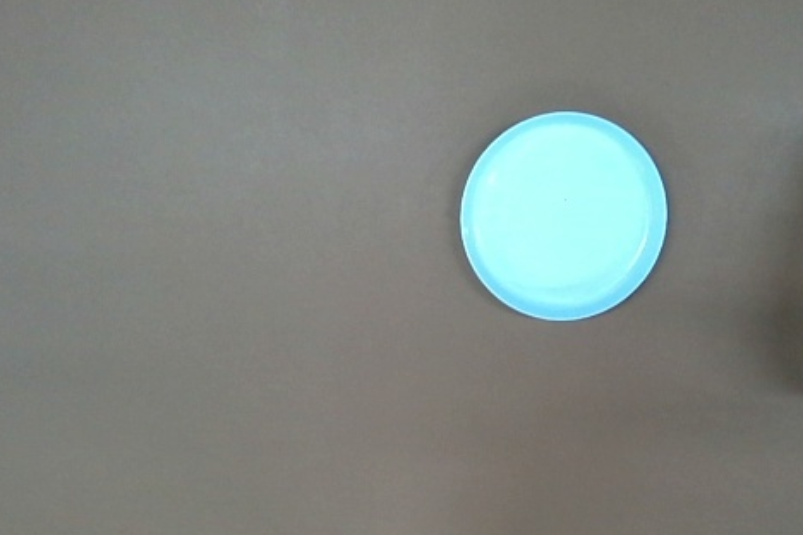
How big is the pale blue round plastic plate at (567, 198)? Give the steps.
Real size ≈ 18.5 cm
Opposite edges: (564, 112), (564, 319)
Apparent size = 319 - 112 = 207 px
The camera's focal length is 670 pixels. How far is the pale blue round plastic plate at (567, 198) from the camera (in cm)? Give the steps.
Depth = focal length × real size / apparent size = 670 × 18.5 / 207 = 59.9 cm
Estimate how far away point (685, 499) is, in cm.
67.5
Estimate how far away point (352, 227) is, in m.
0.63
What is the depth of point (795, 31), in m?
0.57
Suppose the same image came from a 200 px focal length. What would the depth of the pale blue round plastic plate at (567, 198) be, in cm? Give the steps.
Depth = focal length × real size / apparent size = 200 × 18.5 / 207 = 17.9 cm
